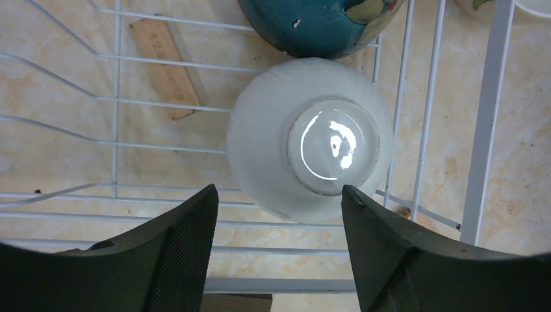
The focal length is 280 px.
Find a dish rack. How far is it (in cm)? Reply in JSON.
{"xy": [479, 168], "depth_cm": 14.0}
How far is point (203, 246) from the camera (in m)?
0.119
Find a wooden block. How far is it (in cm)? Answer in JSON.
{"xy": [152, 34], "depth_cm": 20.6}
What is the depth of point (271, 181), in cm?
15.8
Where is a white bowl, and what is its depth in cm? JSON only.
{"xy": [308, 139], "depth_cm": 14.8}
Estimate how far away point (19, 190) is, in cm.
21.8
